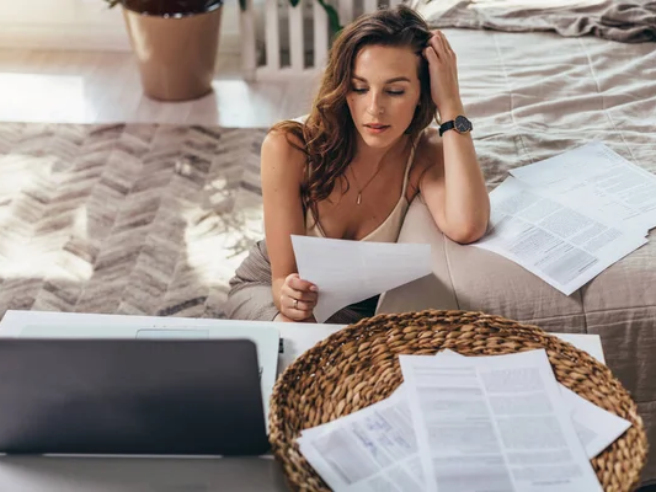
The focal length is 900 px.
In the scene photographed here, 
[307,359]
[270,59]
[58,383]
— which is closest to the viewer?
[58,383]

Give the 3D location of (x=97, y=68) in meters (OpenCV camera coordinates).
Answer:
(-0.91, -0.70, 3.54)

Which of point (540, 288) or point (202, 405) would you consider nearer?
point (202, 405)

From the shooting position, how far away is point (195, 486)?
1.04 m

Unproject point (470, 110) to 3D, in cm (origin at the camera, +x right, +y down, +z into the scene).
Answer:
(32, -31, 203)

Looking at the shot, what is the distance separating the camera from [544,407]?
43.9 inches

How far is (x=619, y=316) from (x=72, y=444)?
0.91 m

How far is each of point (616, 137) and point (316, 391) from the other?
1081 mm

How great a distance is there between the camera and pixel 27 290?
2.38 m

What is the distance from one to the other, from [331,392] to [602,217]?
2.39ft

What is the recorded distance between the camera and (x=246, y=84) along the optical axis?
11.3 ft

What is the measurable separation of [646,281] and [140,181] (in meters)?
1.77

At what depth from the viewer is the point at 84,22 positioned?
3651 mm

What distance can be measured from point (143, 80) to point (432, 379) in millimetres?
2415

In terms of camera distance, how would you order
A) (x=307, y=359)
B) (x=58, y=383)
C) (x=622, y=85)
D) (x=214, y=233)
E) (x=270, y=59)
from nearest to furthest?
(x=58, y=383)
(x=307, y=359)
(x=622, y=85)
(x=214, y=233)
(x=270, y=59)

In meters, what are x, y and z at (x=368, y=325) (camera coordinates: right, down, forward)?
(0.05, 0.11, 1.22)

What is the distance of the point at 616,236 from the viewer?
1583 millimetres

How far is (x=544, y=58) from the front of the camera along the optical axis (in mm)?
2284

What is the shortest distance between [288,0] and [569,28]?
1227 millimetres

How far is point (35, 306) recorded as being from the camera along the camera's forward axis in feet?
7.62

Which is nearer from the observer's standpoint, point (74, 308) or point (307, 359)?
point (307, 359)

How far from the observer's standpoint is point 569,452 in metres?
1.06

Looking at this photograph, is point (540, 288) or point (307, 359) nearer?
point (307, 359)
